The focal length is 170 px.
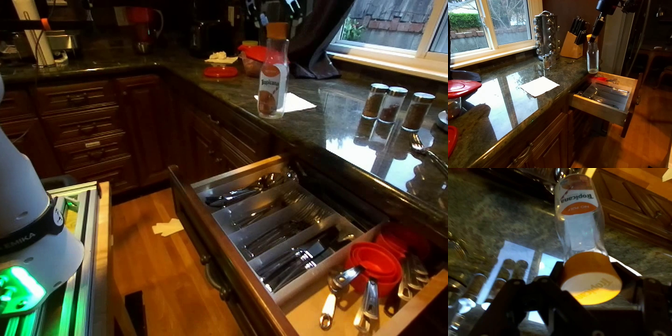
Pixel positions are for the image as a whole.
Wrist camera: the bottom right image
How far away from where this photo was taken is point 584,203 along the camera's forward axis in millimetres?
174

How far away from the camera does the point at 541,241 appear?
0.416 m

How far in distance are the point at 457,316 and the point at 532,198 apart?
409mm

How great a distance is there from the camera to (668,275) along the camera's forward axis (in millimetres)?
470

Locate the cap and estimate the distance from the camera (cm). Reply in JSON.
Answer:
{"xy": [590, 264], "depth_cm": 13.6}

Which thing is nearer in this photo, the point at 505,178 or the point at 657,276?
the point at 505,178

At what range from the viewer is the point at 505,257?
457 millimetres

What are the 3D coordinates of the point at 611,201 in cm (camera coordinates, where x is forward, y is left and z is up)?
(58.8, -17.3, 17.2)

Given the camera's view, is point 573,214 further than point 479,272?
No

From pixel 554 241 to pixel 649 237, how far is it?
9.67 inches

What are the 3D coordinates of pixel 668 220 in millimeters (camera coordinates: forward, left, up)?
(671, -415, 119)

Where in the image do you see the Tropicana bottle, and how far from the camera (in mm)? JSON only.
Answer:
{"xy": [582, 229], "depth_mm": 165}

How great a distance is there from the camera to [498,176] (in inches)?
14.75

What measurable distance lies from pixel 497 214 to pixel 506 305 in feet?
1.051

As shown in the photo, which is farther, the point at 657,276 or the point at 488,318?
the point at 657,276

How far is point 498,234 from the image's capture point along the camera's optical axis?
0.409 meters

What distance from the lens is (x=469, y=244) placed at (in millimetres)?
432

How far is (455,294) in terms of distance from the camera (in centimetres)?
51.2
